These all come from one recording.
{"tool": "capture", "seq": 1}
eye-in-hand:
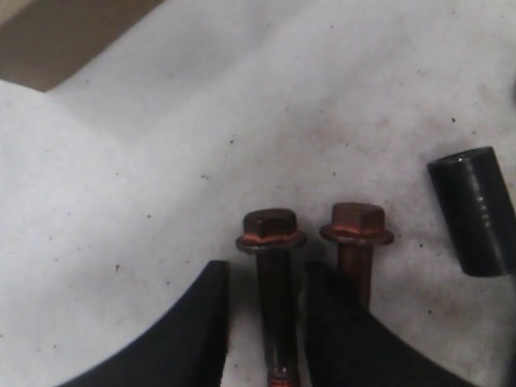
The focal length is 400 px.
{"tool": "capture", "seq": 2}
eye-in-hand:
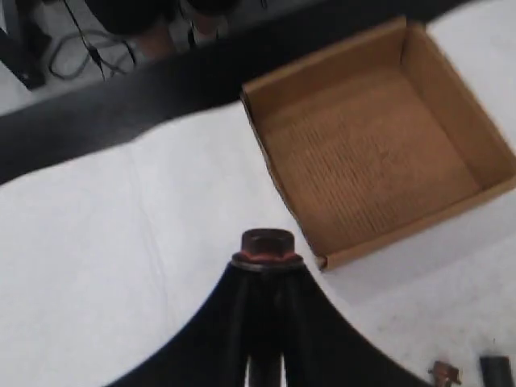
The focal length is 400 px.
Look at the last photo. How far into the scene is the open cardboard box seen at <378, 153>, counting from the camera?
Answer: around 39.9 cm
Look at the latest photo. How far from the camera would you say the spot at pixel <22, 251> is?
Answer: around 34.6 cm
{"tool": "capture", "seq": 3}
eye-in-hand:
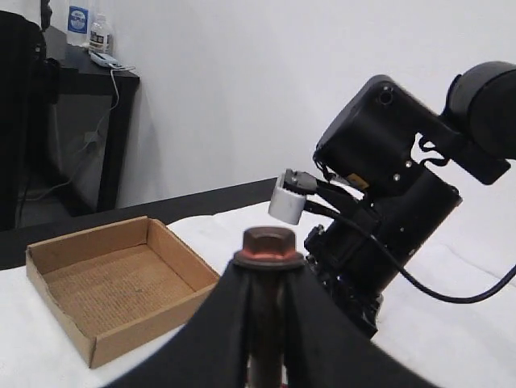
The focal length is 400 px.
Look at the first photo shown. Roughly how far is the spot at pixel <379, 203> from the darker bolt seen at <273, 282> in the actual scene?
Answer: around 4.1 cm
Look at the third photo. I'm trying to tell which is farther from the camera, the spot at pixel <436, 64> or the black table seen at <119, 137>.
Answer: the black table seen at <119, 137>
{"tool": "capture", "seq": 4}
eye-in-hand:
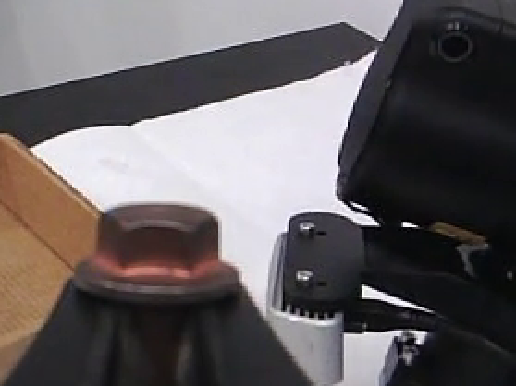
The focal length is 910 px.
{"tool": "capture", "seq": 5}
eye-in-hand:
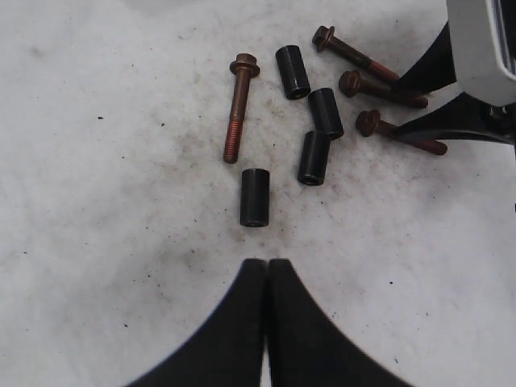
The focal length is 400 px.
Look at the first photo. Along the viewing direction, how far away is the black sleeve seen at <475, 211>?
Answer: around 10.7 cm
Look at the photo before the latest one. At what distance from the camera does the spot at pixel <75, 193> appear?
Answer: around 50.7 cm
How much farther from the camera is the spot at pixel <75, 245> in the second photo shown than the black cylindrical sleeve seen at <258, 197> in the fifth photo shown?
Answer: 11.2 cm
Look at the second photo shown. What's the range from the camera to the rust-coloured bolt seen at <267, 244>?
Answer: around 10.5 cm
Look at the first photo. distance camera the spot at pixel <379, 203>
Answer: around 12.2 cm
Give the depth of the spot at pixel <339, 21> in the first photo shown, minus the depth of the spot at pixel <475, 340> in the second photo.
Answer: -20.1 cm
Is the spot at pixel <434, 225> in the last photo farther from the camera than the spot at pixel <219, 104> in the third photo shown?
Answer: no
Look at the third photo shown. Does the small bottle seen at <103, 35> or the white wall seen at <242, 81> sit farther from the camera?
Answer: the small bottle
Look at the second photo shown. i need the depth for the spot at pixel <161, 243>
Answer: around 35.3 cm
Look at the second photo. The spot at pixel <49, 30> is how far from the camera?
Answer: around 144.1 cm
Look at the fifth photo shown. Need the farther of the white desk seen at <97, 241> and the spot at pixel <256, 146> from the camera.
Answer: the spot at pixel <256, 146>
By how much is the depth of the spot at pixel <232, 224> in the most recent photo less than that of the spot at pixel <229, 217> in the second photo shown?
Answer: 12.1 cm
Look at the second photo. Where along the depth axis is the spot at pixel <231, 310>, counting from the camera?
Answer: around 8.6 cm
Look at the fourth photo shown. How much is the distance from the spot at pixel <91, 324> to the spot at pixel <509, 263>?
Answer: around 21.6 cm
